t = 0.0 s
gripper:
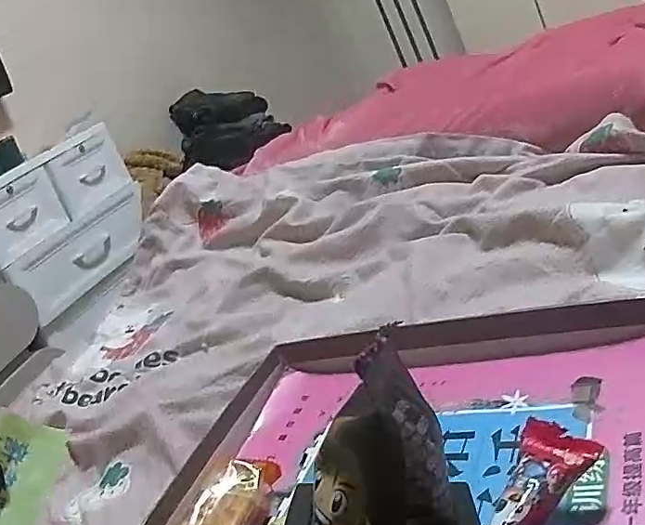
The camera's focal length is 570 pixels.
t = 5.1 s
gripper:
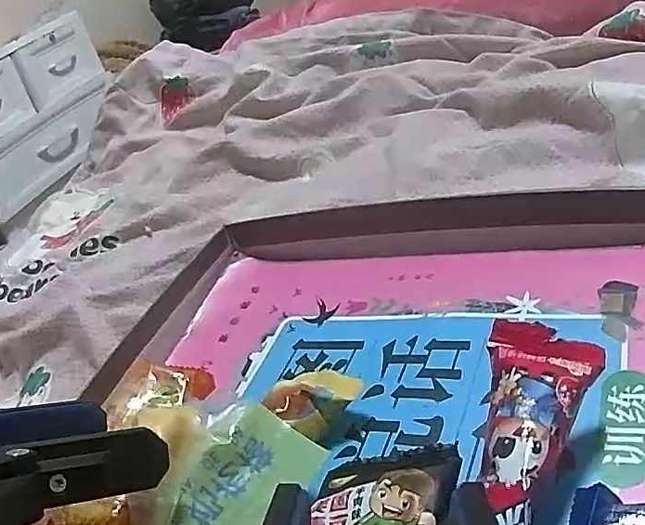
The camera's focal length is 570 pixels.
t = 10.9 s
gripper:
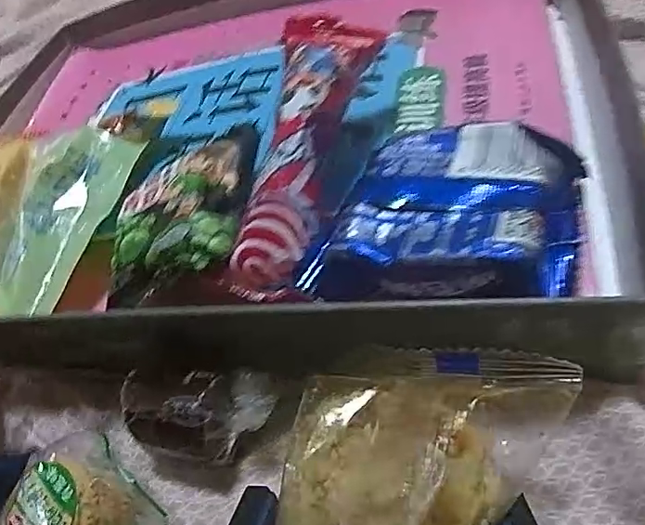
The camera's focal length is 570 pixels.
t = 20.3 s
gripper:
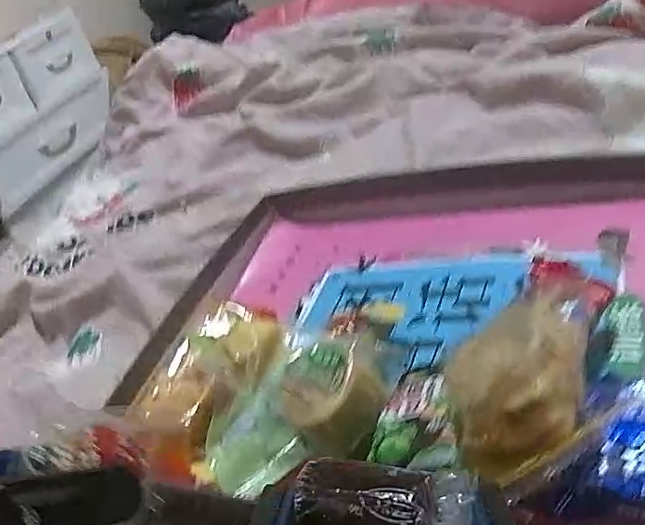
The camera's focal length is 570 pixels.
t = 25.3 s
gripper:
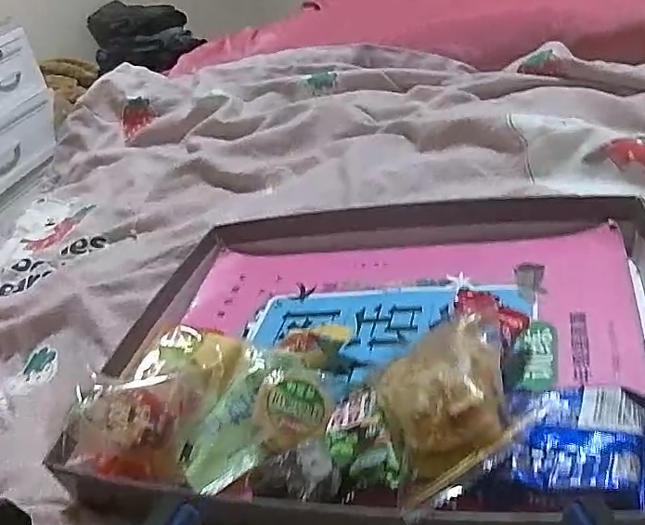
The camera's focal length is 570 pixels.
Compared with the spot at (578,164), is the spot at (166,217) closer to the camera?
nope
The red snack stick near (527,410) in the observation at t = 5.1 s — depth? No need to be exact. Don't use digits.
six inches
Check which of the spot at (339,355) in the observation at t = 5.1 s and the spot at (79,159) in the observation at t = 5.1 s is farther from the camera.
the spot at (79,159) in the observation at t = 5.1 s
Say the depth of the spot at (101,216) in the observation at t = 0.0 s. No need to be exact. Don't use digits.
sixty-four inches
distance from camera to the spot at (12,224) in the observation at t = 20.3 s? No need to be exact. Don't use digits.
fifty-two inches
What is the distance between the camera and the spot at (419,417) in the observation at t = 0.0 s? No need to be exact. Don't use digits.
four inches
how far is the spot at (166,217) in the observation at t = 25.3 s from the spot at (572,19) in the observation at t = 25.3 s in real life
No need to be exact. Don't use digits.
twenty-one inches
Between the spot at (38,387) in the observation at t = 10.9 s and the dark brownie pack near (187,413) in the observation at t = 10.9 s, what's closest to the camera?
the dark brownie pack near (187,413) in the observation at t = 10.9 s
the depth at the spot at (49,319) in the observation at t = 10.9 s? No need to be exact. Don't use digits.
six inches
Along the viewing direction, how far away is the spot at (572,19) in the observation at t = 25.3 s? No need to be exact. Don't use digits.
twenty-five inches
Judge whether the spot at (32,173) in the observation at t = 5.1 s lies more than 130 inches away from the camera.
nope
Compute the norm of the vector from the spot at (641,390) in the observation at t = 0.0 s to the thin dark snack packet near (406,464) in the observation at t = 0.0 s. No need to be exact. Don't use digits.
nine inches
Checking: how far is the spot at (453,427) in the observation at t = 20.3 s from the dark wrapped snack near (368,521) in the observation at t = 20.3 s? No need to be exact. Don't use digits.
three inches
